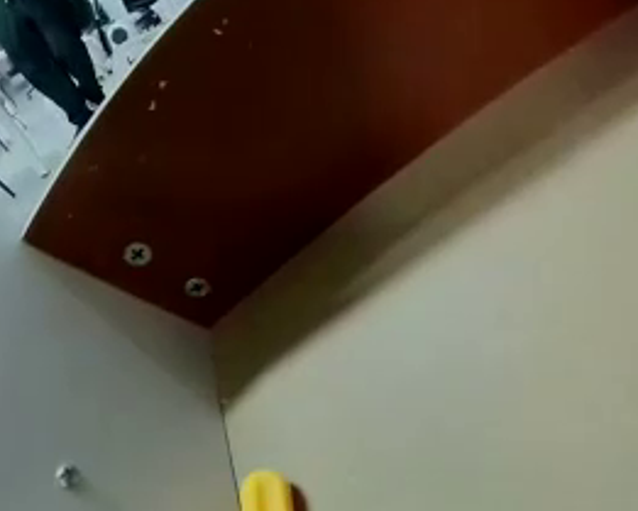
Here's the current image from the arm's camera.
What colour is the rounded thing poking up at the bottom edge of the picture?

The rounded thing at the bottom edge is yellow.

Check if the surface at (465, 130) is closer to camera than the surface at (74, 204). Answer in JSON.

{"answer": false}

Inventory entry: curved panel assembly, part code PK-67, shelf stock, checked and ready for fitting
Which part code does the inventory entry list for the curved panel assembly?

PK-67

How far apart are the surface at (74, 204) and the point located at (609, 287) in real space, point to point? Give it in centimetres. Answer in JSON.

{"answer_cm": 18.0}

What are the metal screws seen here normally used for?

Screws are normally used to fasten parts together.

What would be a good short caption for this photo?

A close-up of a corner where a curved panel meets pale boards, with a person's legs in the background.

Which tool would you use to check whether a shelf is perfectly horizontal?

A spirit level

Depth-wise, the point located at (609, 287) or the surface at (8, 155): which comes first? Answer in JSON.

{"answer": "point located at (609, 287)"}

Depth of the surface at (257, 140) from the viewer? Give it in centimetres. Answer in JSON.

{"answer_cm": 13.7}

